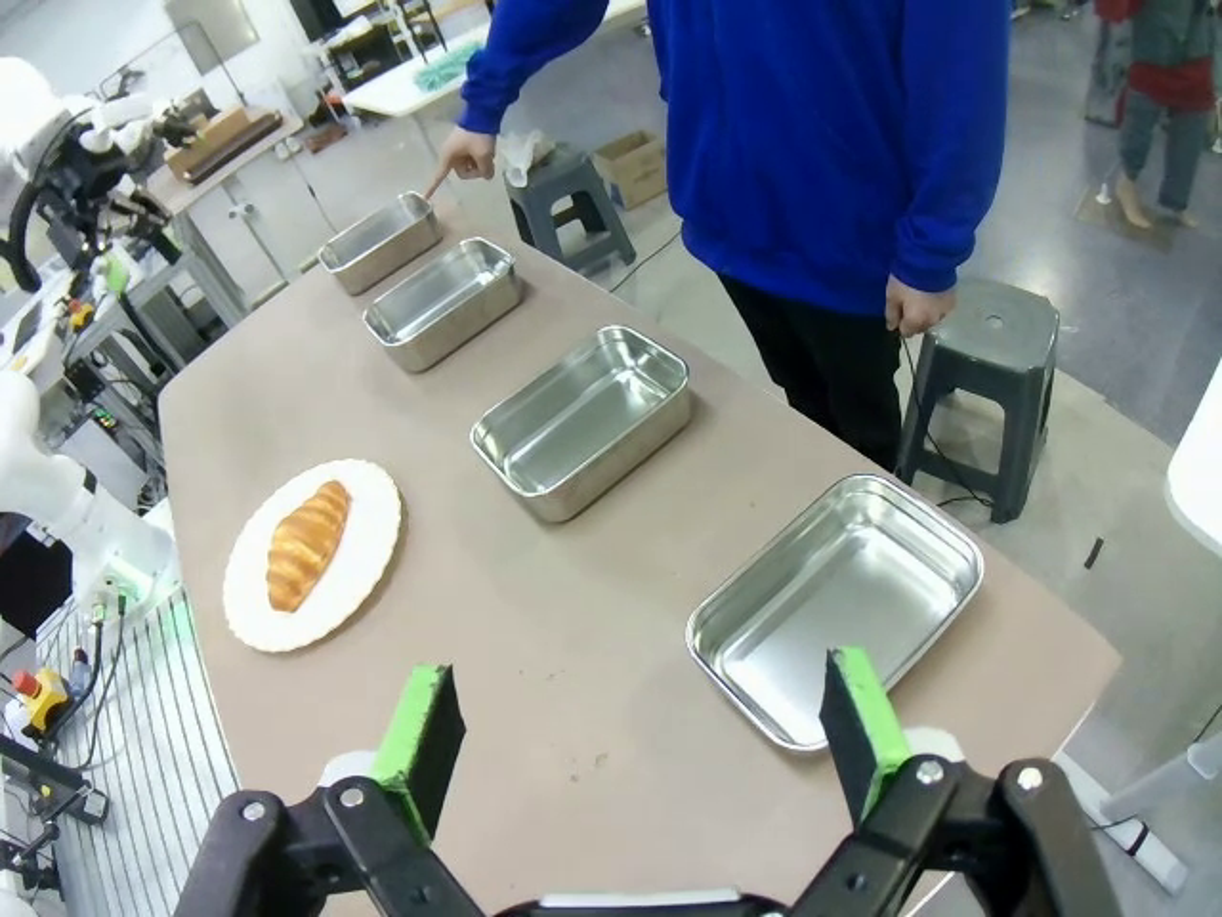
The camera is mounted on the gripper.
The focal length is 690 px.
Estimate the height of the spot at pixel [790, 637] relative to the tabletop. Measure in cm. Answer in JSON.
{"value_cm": 0.0}
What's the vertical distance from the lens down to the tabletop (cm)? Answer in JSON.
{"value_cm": 45.4}
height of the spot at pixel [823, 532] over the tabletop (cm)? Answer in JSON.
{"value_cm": 2.7}
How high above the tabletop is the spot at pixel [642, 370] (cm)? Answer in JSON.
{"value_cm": 1.8}
